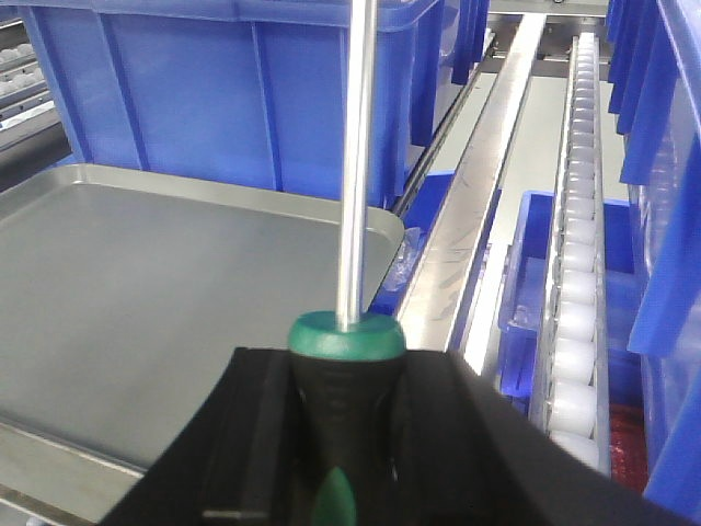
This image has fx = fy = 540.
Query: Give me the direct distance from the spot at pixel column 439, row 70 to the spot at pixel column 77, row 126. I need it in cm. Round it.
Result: approx 34 centimeters
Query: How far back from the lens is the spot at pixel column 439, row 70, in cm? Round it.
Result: About 51 centimeters from the camera.
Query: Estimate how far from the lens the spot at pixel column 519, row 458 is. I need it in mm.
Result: Somewhere near 75 millimeters.
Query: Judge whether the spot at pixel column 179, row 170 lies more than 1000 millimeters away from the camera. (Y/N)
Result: N
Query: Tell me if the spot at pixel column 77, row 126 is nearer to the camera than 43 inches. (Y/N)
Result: Y
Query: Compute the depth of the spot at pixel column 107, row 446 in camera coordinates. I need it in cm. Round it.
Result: That's 28 centimeters.
